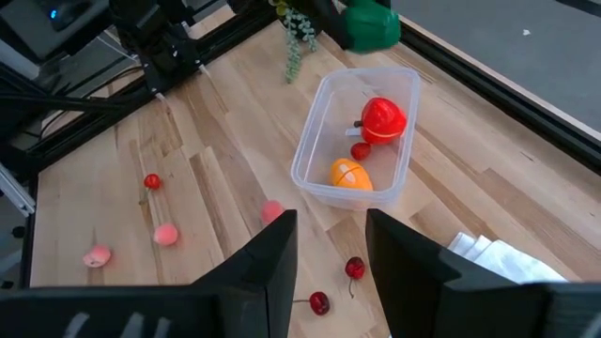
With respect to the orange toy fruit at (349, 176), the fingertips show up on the left side of the frame.
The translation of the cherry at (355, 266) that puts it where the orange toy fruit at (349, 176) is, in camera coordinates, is 0.1 inches left, 3.8 inches up and 1.2 inches forward.
